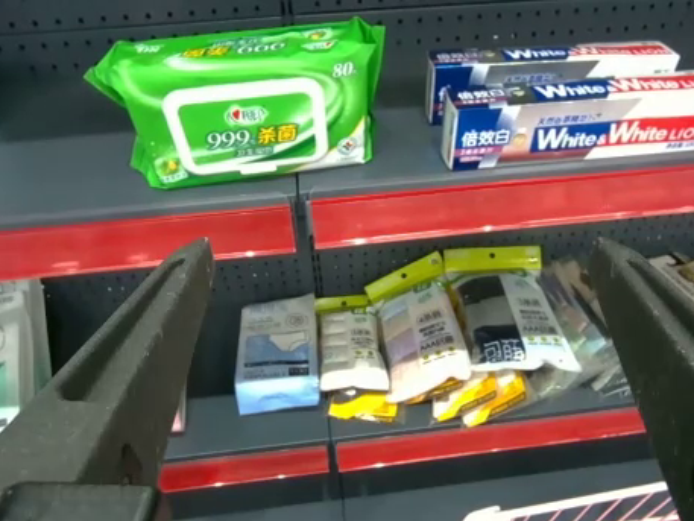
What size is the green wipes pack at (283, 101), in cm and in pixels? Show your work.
Physical span ~ 18.7 cm
Edge pixels: (131, 117), (374, 92)
Apparent span = sqrt((374 - 131)**2 + (117 - 92)**2) = 244 px
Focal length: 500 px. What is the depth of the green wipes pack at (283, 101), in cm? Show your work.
Distance from the camera = focal length * physical span / apparent span = 500 * 18.7 / 244 = 38.3 cm
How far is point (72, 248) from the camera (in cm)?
39.8
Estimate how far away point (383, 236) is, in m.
0.431
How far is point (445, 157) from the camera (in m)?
0.447
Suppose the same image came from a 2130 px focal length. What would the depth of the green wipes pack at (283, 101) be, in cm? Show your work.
Distance from the camera = focal length * physical span / apparent span = 2130 * 18.7 / 244 = 163.2 cm
